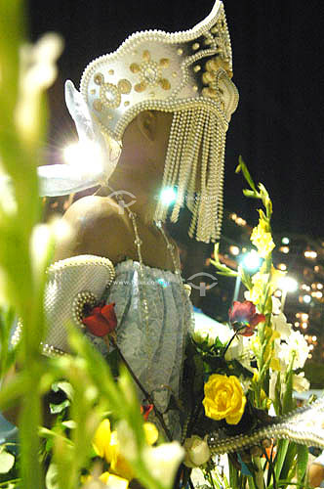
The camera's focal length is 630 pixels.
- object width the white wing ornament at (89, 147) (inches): 5.7
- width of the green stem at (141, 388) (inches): 0.2
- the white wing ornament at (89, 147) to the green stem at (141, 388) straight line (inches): 18.2
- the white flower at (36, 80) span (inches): 3.1
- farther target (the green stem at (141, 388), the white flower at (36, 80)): green stem
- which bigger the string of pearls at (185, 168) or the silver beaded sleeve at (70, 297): string of pearls
